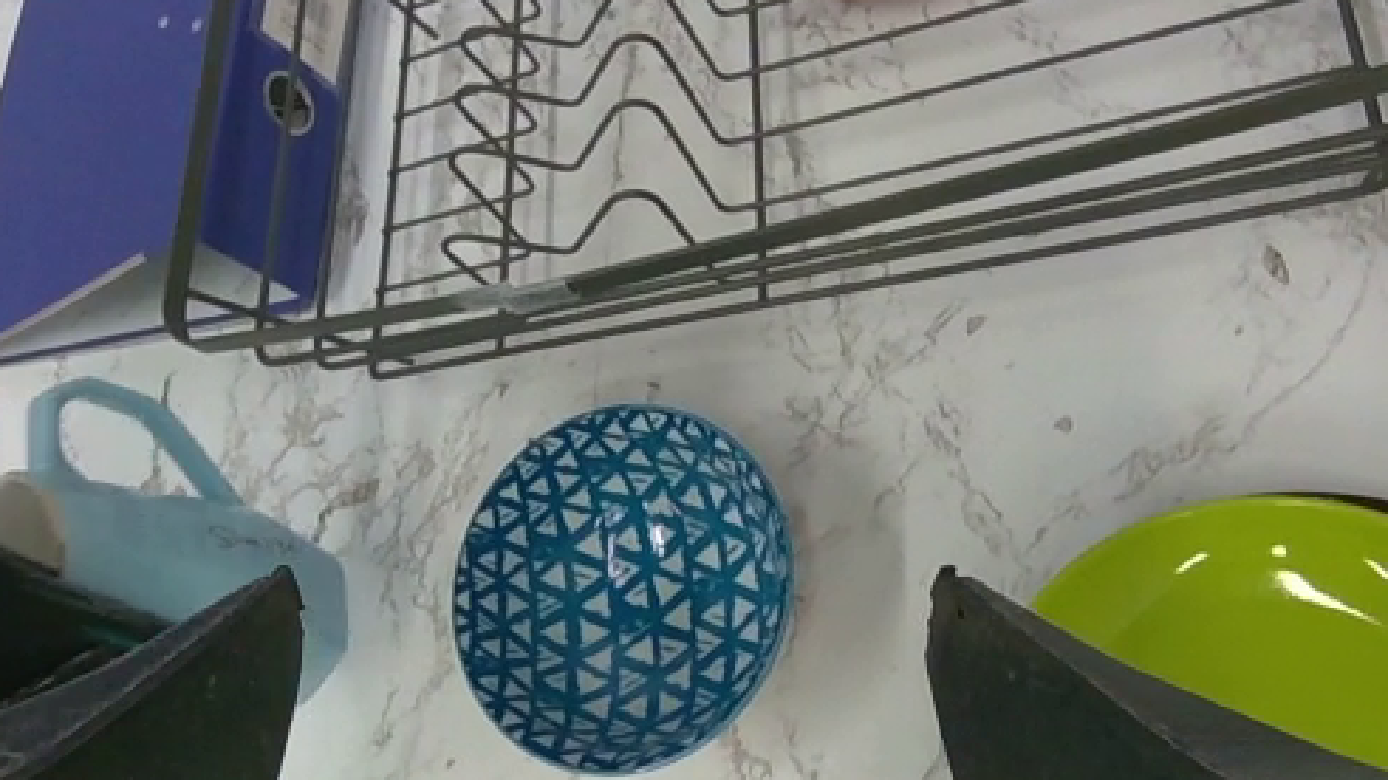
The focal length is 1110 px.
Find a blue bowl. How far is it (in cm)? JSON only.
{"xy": [626, 555], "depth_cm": 39.7}
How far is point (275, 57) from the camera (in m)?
0.505
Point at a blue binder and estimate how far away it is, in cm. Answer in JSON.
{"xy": [80, 182], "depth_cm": 54.9}
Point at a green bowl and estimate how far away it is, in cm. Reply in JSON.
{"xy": [1330, 620], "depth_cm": 29.4}
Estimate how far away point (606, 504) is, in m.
0.395
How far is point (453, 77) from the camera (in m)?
0.526
